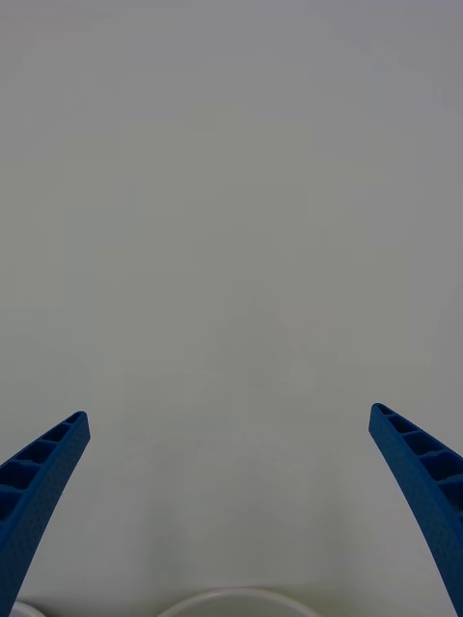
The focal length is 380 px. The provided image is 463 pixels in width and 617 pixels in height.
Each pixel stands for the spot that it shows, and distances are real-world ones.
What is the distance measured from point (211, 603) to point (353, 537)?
13.0 centimetres

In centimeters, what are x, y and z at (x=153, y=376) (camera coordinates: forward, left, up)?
(27.1, 5.3, -4.7)

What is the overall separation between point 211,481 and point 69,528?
0.13 metres

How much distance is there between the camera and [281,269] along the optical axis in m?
0.28

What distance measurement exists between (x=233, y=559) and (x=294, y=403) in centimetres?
15.4

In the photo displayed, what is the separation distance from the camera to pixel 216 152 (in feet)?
0.96

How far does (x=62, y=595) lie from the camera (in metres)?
0.32

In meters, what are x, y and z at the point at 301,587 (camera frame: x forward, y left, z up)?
(0.313, -0.062, -0.231)

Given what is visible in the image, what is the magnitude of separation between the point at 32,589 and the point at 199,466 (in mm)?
192

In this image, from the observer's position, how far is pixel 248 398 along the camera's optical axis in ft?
0.88

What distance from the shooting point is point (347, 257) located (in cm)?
27.7

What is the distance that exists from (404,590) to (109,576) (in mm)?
252

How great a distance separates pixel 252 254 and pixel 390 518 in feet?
0.77

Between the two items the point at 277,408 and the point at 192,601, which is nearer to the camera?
the point at 277,408

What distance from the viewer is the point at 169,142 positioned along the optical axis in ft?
0.97

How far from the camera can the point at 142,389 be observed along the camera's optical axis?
27.2 cm

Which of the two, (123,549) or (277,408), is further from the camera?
(123,549)

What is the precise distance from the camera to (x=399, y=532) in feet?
0.98

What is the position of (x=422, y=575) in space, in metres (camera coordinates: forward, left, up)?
(0.313, -0.163, -0.221)

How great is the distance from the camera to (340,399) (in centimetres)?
27.0

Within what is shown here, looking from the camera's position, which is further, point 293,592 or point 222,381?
point 293,592
